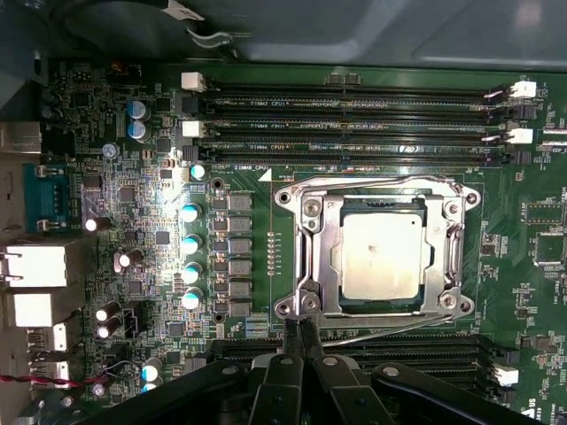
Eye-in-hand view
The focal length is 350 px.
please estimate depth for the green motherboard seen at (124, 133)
16.6 cm.
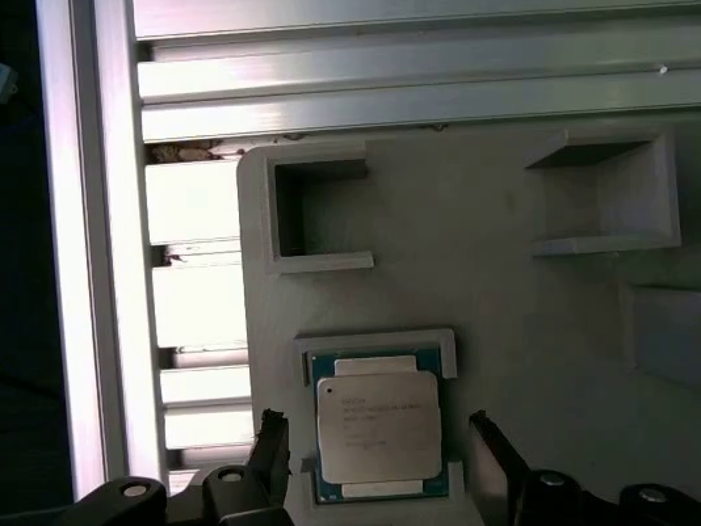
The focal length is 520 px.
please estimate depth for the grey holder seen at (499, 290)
19.5 cm.
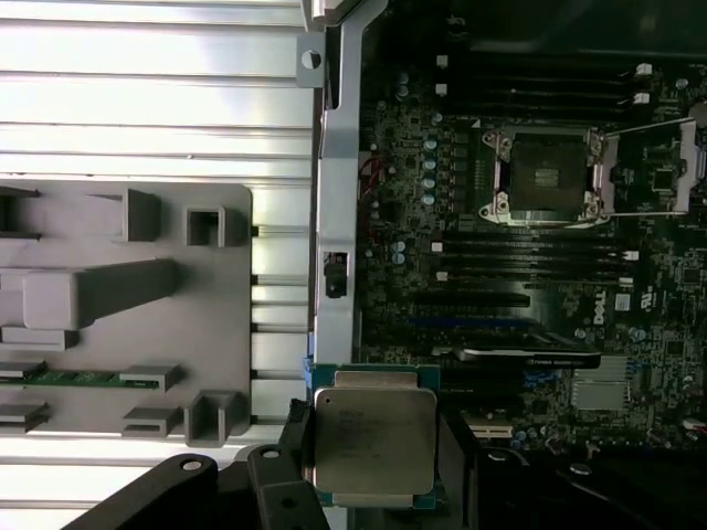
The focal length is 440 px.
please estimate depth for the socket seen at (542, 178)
33.4 cm.
